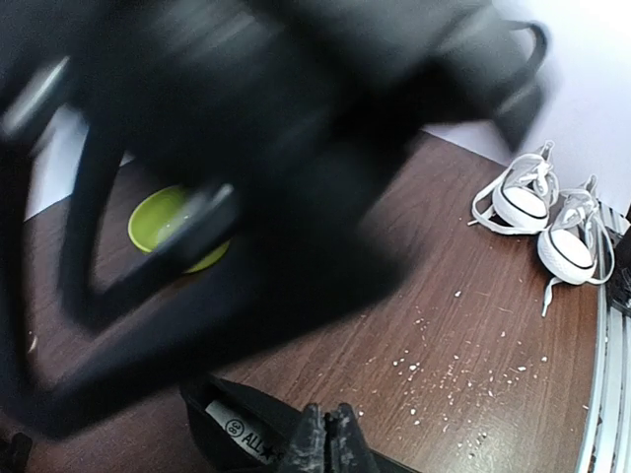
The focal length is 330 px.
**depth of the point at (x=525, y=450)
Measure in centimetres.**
It's roughly 20 cm from the lens.

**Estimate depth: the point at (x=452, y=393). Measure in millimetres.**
247 mm, roughly.

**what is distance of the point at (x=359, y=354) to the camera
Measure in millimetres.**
Around 272 mm.

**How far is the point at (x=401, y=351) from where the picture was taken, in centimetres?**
The depth is 28 cm.

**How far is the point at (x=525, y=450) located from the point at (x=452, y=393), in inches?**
3 in or so.

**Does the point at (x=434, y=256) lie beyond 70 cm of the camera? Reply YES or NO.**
NO

